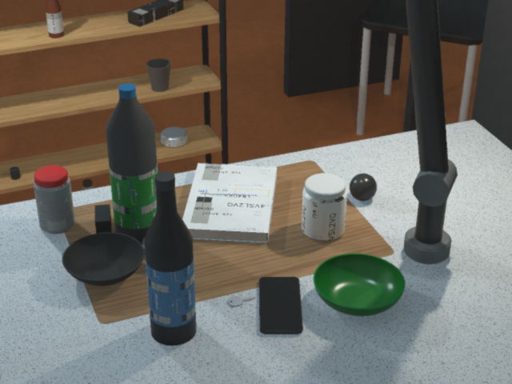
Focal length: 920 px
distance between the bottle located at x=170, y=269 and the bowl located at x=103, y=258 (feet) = 1.0
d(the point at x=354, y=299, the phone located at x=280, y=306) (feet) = 0.4
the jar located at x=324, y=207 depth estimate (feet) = 5.6
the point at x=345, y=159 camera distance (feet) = 6.6
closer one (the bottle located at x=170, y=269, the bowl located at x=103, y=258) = bottle
